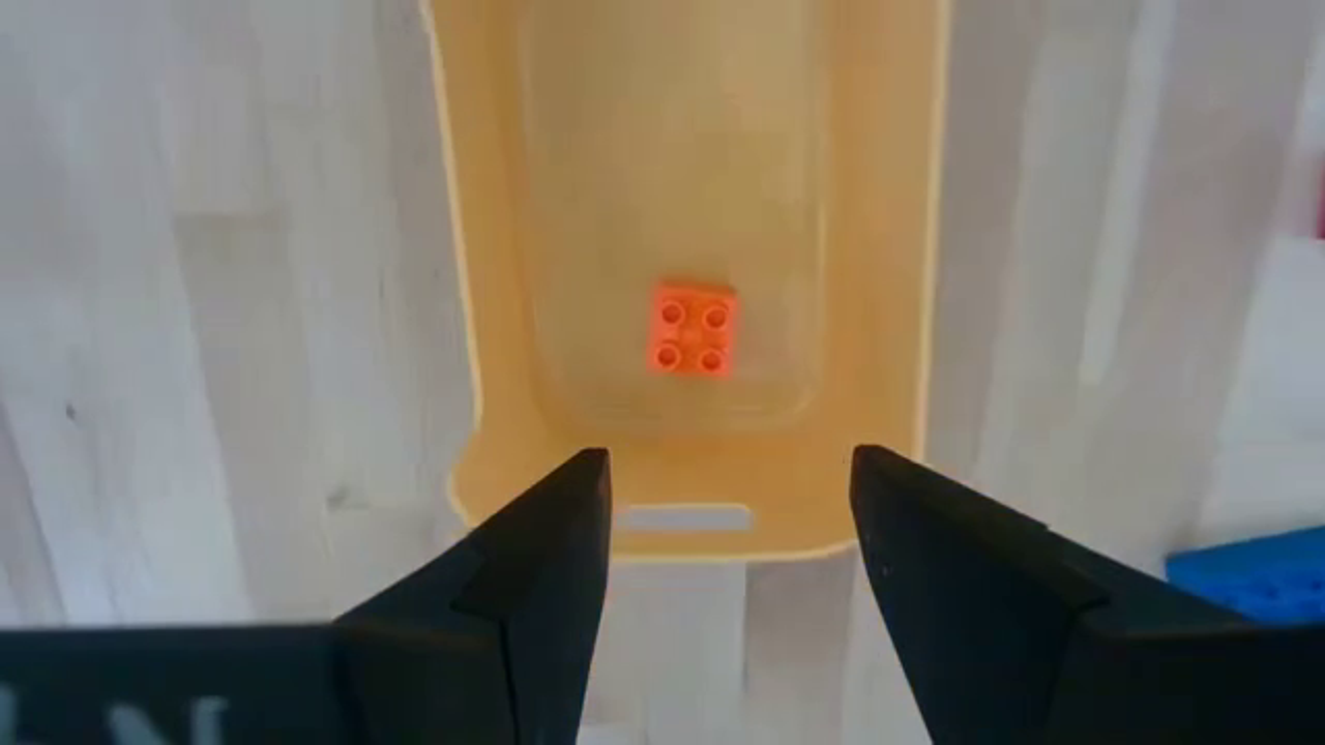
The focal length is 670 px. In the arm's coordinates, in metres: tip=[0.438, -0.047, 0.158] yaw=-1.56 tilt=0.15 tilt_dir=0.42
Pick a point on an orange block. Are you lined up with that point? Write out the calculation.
Orange block: at (694, 328)
Spot straight below the gripper: (719, 333)
Error right in the picture ~ -0.010 m
Error up in the picture ~ 0.002 m
Picture right, in the arm's axes = (cos(yaw), sin(yaw)) = (cos(-1.56), sin(-1.56)) = (0.011, -1.000)
Picture up, in the arm's axes = (-sin(yaw), cos(yaw)) = (1.000, 0.011)
Move = error right * picture right + error up * picture up = -0.010 * (0.011, -1.000) + 0.002 * (1.000, 0.011) = (0.002, 0.010) m
Target = tip + move = (0.438, -0.047) + (0.002, 0.010) = (0.440, -0.037) m
Length of the move = sqrt(0.002**2 + 0.010**2) = 0.010 m
Lined up (within 0.02 m)? 0.010 < 0.02, so yes
